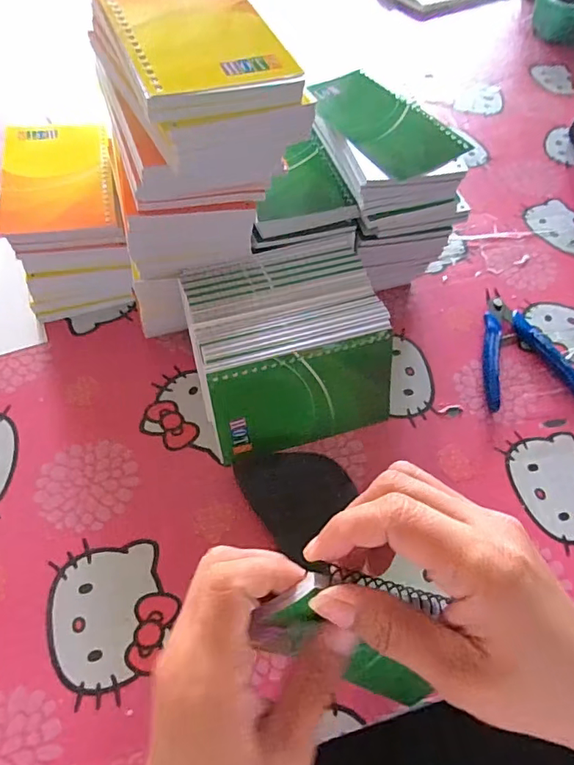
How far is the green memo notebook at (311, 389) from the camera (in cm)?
34.0
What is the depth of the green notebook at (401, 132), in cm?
38.0
